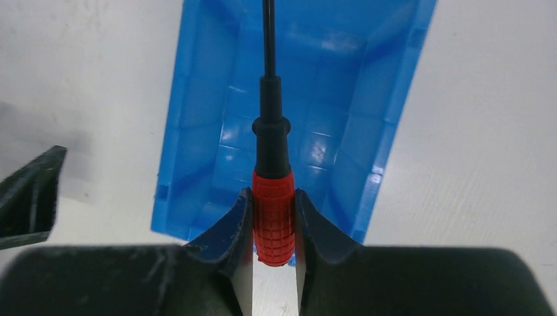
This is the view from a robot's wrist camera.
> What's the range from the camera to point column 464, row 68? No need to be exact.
Maybe 282 millimeters.
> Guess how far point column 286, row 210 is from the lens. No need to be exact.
It's about 131 millimeters away.
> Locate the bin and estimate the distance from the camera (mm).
column 190, row 118, 211 millimeters
